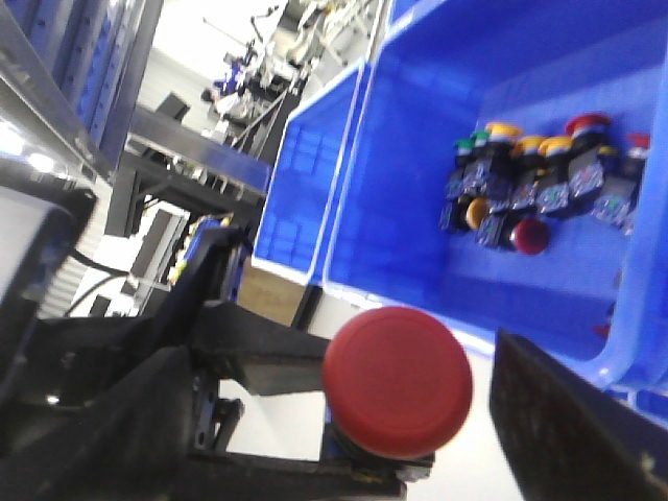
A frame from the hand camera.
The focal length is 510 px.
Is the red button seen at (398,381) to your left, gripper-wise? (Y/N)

N

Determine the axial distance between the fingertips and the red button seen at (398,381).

Roughly 8 mm.

